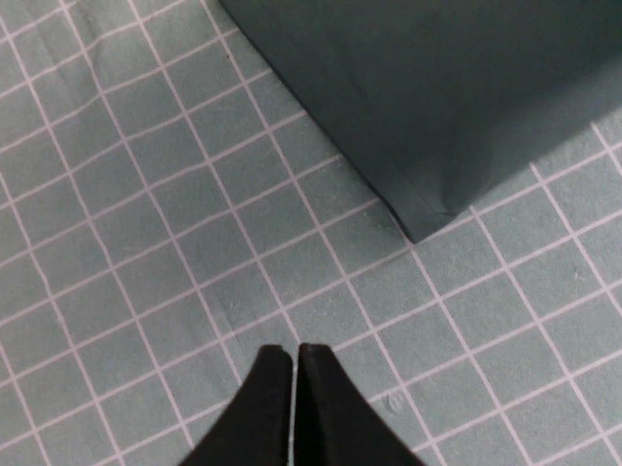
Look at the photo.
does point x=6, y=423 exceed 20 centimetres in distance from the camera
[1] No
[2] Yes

2

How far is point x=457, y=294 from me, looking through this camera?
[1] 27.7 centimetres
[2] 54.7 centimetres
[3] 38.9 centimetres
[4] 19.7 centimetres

3

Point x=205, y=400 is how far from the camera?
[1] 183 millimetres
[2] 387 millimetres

2

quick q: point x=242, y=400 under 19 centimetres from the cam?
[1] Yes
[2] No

1

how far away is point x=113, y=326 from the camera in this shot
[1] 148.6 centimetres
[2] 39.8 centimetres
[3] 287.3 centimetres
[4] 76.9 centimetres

2

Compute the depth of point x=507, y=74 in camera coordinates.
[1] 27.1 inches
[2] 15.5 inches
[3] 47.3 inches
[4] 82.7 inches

2

